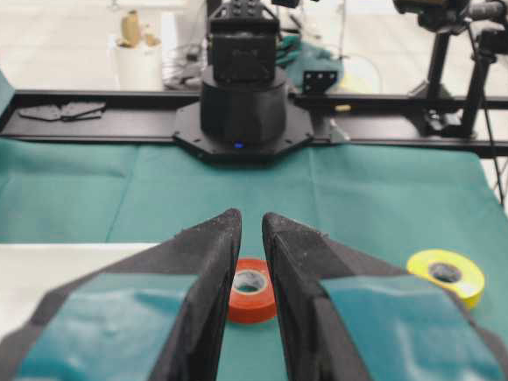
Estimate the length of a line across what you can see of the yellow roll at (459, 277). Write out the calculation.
Physical size ≈ 7.5 cm
Edge pixels: (418, 252), (482, 292)
Size in the image = √((482 − 418)² + (292 − 252)²) = 75 px
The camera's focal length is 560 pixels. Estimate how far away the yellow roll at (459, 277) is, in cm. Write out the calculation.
Depth = focal length × physical size ÷ size in the image = 560 × 7.5 ÷ 75 = 56.0 cm
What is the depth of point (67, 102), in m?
0.929
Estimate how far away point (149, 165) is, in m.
0.760
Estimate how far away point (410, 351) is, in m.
0.076
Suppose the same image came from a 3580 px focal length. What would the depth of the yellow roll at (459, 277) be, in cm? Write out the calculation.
Depth = focal length × physical size ÷ size in the image = 3580 × 7.5 ÷ 75 = 358.0 cm
